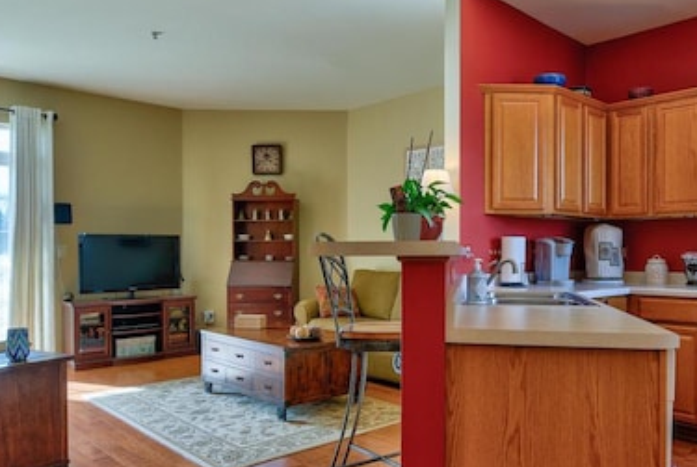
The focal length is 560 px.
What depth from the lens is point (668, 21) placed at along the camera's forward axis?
12.4 feet

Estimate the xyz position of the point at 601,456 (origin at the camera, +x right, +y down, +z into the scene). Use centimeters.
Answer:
(71, 62, 145)

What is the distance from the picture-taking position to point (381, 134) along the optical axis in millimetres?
6174

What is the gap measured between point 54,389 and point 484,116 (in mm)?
2768

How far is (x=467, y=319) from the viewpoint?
1.72m

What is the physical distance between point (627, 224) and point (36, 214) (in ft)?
17.4

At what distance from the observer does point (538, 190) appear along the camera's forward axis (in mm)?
3399

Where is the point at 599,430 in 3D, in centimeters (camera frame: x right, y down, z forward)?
(70, 55, 146)

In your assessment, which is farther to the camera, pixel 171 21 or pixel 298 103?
pixel 298 103

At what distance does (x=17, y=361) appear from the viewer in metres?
2.82

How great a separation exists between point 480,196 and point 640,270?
5.15ft

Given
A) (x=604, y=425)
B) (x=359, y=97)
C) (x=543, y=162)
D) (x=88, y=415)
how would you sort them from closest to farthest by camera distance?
(x=604, y=425) < (x=543, y=162) < (x=88, y=415) < (x=359, y=97)

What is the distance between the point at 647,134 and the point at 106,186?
5.32 meters

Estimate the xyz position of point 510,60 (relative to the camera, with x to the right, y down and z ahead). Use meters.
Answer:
(1.09, -1.15, 3.67)

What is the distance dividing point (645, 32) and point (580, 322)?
10.9ft

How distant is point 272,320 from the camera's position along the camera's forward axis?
6068 millimetres

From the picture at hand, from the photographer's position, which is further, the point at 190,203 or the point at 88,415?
the point at 190,203

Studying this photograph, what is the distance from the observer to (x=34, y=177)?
5708mm

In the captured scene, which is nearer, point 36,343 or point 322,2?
point 322,2

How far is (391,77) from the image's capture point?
534 cm

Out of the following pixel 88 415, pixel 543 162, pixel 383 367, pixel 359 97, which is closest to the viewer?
pixel 543 162

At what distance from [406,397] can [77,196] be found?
5459 millimetres

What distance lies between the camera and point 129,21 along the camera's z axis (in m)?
4.25
